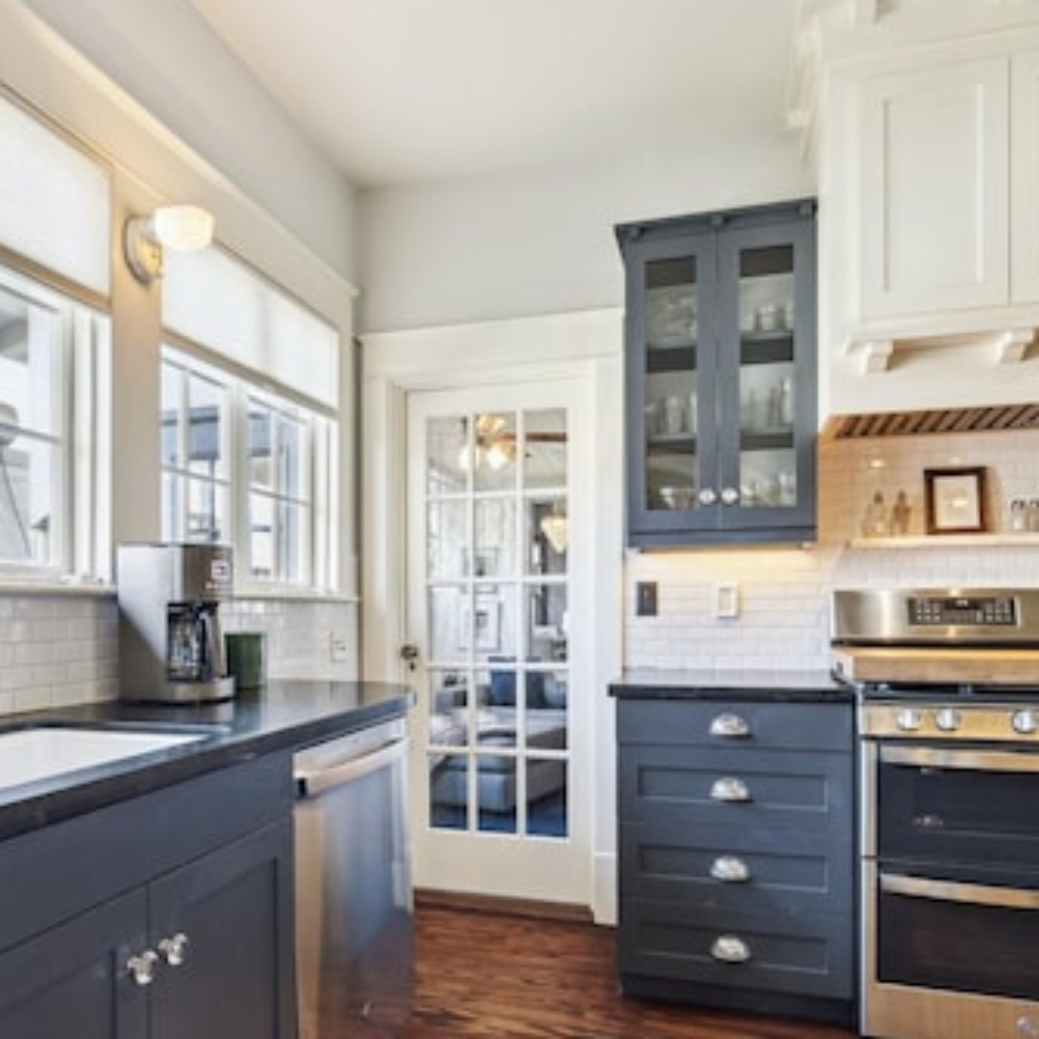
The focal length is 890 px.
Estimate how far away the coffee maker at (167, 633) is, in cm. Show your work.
Endpoints: (175, 542), (175, 703)
Actual size ≈ 38.5 cm
Apparent size = 703 − 542 = 161 px
Distance = focal length × actual size ÷ apparent size = 890 × 38.5 ÷ 161 = 212.8 cm
